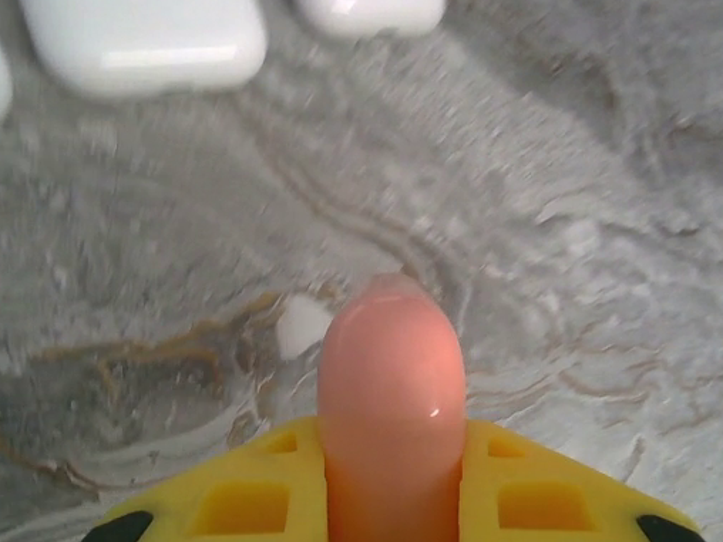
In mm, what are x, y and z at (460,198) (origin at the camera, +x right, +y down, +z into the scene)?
(37, -27, 204)

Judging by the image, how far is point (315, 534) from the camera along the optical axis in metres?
0.07

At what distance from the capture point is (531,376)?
204 mm

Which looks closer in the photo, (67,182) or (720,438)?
(67,182)

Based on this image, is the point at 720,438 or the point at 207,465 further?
the point at 720,438

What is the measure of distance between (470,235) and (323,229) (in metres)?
0.06

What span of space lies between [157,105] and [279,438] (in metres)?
0.11

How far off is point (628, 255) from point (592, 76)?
9.0 cm

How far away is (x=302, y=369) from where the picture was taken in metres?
0.16

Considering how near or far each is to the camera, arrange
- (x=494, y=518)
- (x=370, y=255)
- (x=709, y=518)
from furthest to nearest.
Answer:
1. (x=709, y=518)
2. (x=370, y=255)
3. (x=494, y=518)

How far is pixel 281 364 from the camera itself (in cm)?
15.8

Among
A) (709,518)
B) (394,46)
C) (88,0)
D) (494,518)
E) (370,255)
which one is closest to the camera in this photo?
(494,518)

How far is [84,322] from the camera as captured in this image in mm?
136

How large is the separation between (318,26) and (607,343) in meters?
0.17

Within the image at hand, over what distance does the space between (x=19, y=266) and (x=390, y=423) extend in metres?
0.10

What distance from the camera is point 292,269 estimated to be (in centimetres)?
16.5

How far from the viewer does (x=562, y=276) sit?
0.734ft

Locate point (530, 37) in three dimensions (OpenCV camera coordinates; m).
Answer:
(0.077, -0.106, 0.246)

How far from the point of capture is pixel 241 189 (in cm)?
16.2

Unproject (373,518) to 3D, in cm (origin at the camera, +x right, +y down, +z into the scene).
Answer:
(0.2, 3.4, 7.7)

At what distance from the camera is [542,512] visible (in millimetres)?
70

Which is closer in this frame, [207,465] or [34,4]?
[207,465]

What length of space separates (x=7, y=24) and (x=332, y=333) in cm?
12.4
